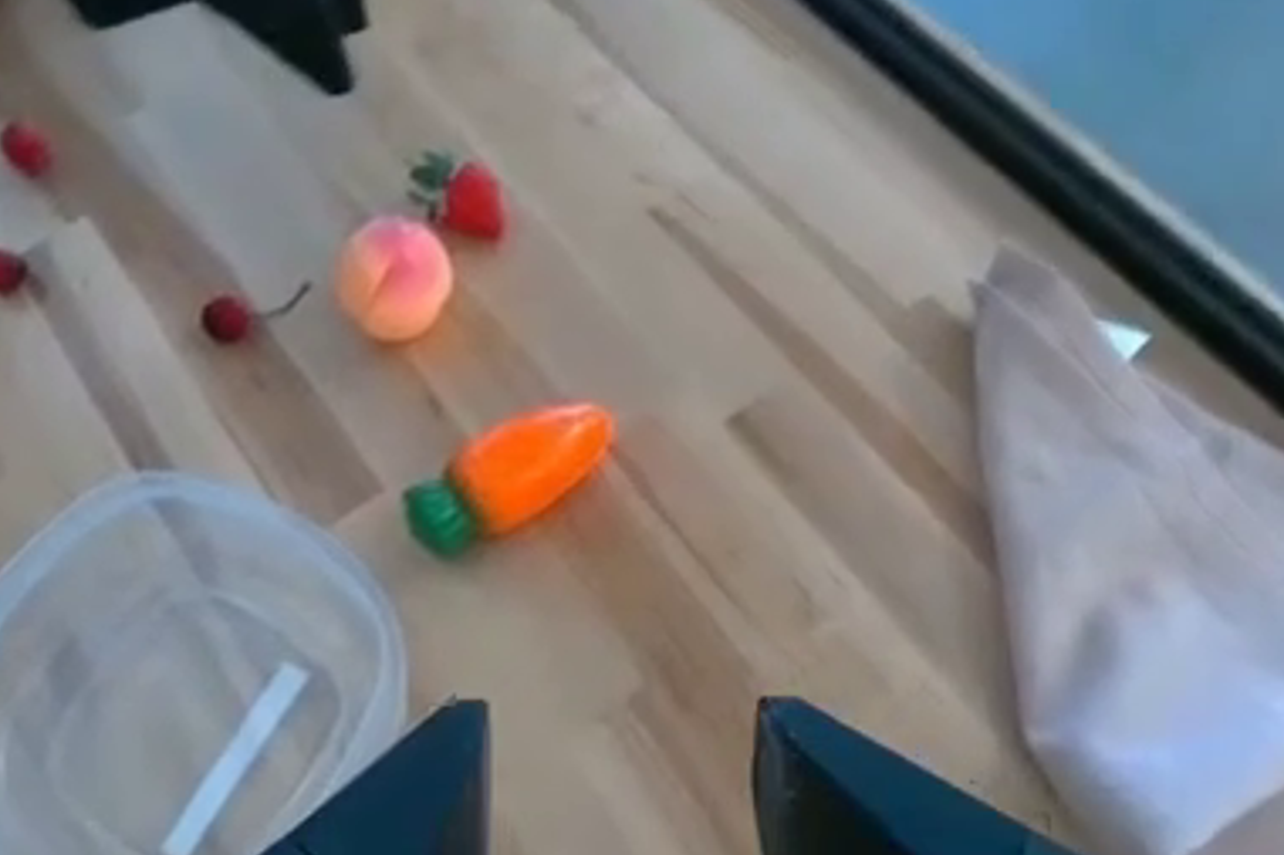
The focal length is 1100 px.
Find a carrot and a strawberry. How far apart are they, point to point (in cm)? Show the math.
Carrot: at (528, 457), depth ≈ 44.8 cm
Strawberry: at (454, 184), depth ≈ 51.8 cm
Gap across the image ≈ 14.1 cm
Depth gap = 51.8 − 44.8 = 7.0 cm
Distance = √(gap across the image² + depth gap²) = √(14.1² + 7.0²) = 15.7 cm
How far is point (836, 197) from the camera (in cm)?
52.3
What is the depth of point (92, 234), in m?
0.55
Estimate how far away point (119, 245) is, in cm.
54.9
